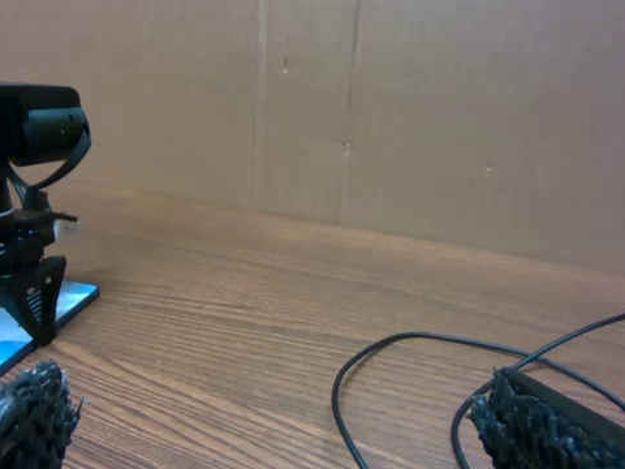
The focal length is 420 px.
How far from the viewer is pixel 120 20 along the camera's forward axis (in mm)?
646

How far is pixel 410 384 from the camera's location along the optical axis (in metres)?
0.363

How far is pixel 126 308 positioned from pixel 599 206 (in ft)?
1.876

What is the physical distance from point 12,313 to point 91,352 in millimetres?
74

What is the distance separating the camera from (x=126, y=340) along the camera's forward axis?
0.389 meters

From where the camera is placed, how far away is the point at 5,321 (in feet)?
1.261

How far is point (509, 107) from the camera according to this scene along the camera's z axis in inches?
20.92

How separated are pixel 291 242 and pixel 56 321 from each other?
30.5 centimetres

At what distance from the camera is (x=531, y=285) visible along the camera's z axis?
51.9 centimetres

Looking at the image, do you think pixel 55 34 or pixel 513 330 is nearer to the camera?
pixel 513 330

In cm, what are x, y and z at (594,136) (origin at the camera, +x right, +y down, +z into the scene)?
(33.1, -11.6, 51.6)

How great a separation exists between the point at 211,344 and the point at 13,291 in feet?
0.570

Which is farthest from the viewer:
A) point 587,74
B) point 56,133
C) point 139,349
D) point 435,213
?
point 435,213

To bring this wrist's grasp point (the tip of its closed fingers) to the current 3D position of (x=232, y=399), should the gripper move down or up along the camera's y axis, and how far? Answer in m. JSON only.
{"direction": "down", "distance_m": 0.097}

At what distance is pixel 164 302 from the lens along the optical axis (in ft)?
1.468

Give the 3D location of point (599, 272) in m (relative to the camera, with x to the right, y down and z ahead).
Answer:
(0.364, 0.049, 0.558)

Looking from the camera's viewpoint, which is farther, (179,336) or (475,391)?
(179,336)

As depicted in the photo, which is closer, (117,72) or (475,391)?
(475,391)

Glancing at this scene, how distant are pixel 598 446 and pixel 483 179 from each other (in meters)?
0.546

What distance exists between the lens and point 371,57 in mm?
558

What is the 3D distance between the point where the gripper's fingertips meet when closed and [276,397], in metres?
0.264

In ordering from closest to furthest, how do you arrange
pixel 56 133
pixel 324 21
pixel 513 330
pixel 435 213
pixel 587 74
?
1. pixel 56 133
2. pixel 513 330
3. pixel 587 74
4. pixel 324 21
5. pixel 435 213

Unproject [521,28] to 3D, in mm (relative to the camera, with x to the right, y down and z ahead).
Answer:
(240, -239, 499)

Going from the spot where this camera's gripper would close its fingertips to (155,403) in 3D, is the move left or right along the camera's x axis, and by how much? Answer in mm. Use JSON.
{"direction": "left", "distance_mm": 117}

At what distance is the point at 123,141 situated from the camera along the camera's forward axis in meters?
0.728

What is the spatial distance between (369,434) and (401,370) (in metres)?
0.077

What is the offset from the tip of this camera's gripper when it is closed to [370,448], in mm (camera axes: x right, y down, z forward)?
(47, 118, 209)
